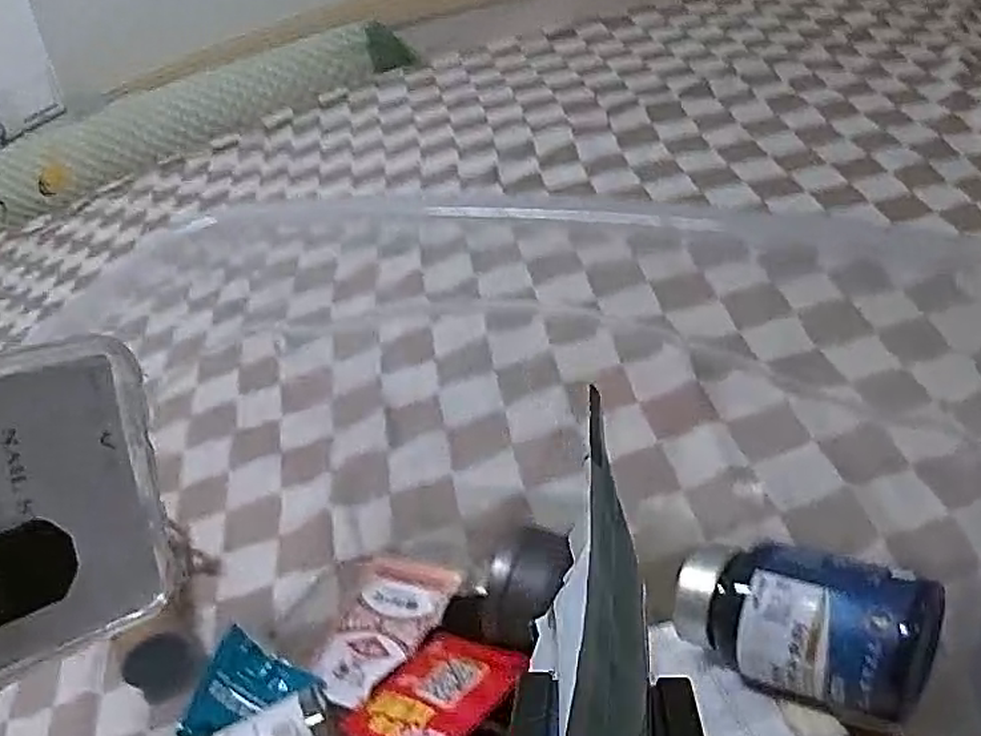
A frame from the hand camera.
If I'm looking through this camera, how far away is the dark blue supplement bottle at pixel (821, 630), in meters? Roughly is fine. About 0.26 m.
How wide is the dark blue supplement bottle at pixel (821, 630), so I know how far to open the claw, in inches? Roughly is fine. Around 2 in across.
